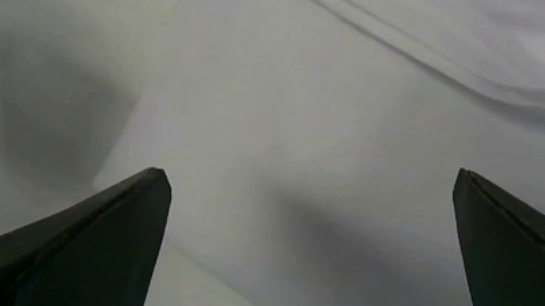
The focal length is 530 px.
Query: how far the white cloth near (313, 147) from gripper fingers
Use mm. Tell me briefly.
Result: It measures 95 mm.
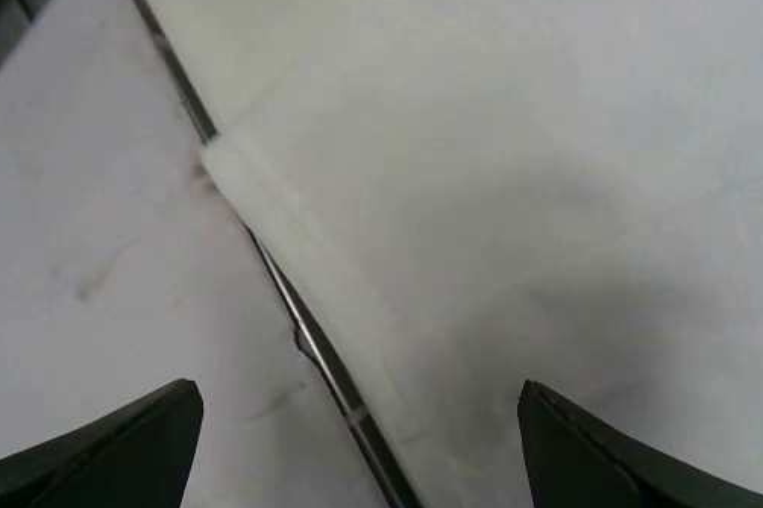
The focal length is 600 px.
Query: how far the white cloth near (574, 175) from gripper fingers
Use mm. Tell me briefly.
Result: It measures 80 mm.
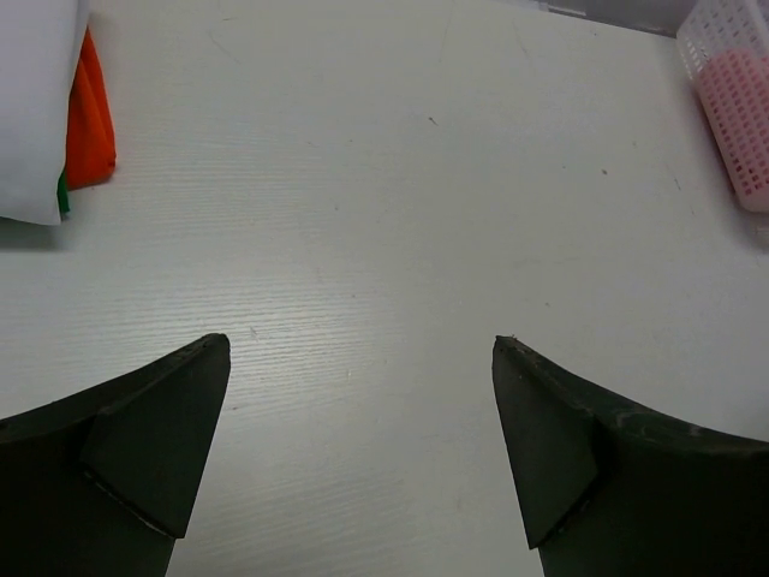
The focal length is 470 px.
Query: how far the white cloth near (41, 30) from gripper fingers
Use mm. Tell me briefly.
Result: It measures 268 mm.
